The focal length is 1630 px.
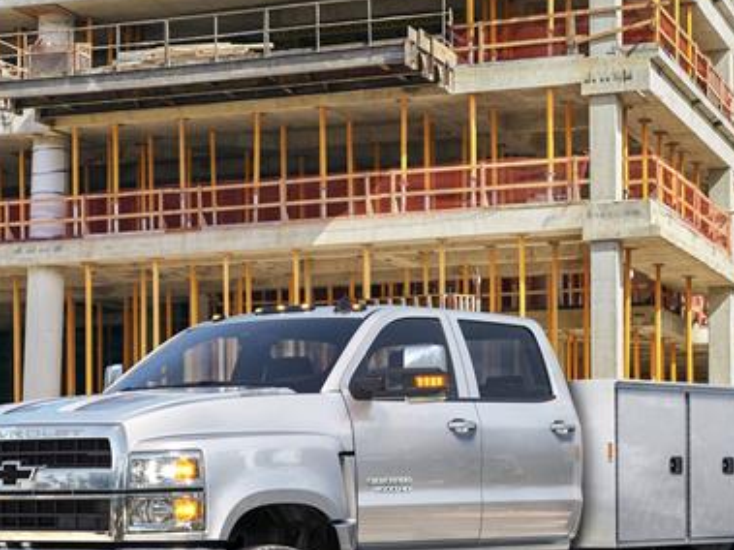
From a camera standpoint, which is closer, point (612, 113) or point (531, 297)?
point (612, 113)

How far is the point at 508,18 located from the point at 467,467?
2733cm

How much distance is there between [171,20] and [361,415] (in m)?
30.4

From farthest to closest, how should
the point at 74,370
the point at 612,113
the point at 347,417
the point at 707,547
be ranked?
1. the point at 74,370
2. the point at 612,113
3. the point at 707,547
4. the point at 347,417

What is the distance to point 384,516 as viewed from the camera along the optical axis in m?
9.76

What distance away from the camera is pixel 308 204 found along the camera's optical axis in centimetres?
3585

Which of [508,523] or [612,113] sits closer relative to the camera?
[508,523]

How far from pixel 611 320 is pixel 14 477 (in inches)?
955

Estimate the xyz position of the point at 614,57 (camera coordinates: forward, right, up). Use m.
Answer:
(33.38, 5.05, 4.42)

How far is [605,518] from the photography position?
11.0 meters

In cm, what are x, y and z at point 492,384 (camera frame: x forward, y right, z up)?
(1064, 83, -72)

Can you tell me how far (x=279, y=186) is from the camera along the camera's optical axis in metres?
37.1

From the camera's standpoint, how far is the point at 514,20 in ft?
111

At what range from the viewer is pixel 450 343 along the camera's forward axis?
34.5ft

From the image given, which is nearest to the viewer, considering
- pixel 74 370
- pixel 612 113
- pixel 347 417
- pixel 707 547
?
pixel 347 417

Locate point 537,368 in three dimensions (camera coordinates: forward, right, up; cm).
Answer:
(1092, 115, -63)

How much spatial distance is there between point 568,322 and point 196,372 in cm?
2826

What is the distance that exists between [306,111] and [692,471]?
84.4 feet

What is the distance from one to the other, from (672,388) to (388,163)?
30.0 meters

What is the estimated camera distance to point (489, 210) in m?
33.8

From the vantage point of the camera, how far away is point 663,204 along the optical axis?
111ft

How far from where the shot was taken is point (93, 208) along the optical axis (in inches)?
1607

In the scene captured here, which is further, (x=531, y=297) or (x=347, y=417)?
(x=531, y=297)
